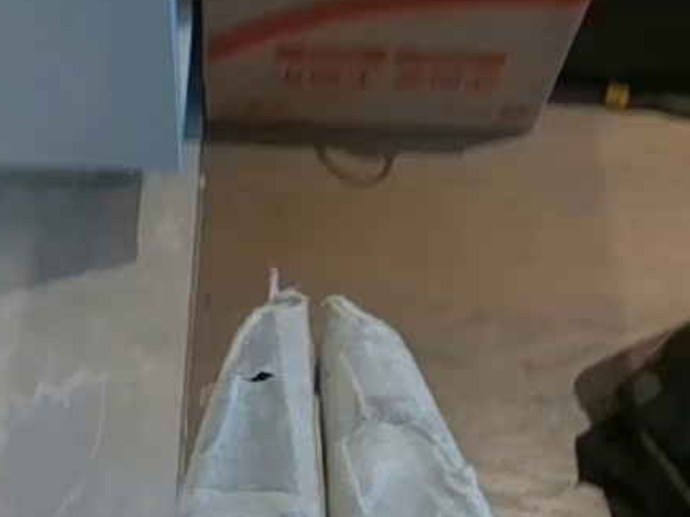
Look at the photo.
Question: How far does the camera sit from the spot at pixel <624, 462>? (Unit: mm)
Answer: 796 mm

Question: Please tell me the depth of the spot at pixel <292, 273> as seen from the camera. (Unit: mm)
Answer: 874 mm

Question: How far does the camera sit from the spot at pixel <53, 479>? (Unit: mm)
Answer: 733 mm

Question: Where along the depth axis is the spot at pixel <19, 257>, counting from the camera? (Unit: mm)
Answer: 841 mm

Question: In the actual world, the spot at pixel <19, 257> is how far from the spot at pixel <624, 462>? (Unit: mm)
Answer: 510 mm

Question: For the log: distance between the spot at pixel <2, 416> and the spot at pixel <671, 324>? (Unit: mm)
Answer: 545 mm

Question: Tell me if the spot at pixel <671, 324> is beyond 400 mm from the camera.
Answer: yep

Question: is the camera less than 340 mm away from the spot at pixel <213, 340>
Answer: nope

